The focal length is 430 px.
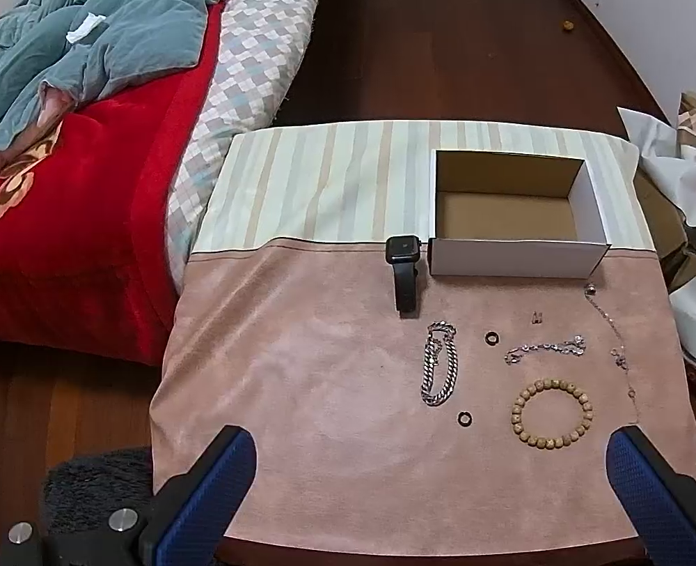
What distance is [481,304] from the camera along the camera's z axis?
1.398ft

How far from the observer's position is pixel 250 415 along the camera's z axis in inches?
15.97

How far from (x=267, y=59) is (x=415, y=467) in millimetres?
705

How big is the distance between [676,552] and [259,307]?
0.437m

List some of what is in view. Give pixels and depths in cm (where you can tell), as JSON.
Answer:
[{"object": "black smartwatch", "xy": [403, 270], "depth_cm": 41.1}, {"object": "long thin necklace", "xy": [614, 330]}, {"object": "silver chain bracelet", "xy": [441, 362]}, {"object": "open cardboard box", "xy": [589, 211], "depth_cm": 40.3}, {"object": "small table", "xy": [301, 375], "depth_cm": 41.9}, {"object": "wooden bead bracelet", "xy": [551, 415]}]

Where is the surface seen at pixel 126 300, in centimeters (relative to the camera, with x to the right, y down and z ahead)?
(-33.4, 2.2, 57.7)

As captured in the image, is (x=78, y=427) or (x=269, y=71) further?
(x=78, y=427)

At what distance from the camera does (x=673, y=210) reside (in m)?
0.717

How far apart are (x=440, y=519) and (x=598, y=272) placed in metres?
0.317

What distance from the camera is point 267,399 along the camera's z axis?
411 millimetres

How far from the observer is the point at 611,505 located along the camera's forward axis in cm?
30.4

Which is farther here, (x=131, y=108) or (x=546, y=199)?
(x=131, y=108)

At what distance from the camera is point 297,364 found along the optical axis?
1.394ft

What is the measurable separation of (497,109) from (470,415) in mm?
1135

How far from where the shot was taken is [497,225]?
0.467 metres

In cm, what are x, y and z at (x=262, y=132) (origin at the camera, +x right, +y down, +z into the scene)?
(-13.4, -22.3, 60.7)

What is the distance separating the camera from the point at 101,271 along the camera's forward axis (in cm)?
54.3

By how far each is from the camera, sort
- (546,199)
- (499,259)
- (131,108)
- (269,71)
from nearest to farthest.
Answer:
(499,259) → (546,199) → (131,108) → (269,71)
